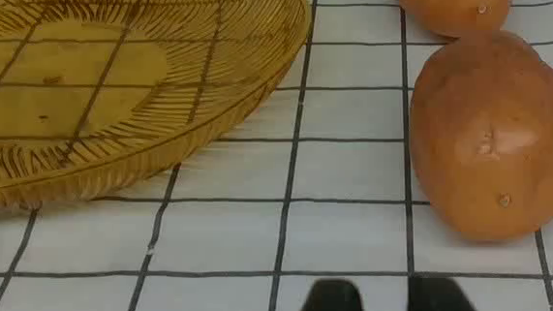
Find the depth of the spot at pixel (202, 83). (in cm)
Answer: 42.0 centimetres
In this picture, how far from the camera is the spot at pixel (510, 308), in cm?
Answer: 29.9 centimetres
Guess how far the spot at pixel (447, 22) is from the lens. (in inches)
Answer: 16.3 inches
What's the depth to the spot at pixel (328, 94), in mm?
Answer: 408 millimetres
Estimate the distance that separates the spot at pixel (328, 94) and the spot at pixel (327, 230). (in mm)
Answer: 92 millimetres
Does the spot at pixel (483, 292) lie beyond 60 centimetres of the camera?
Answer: Nope
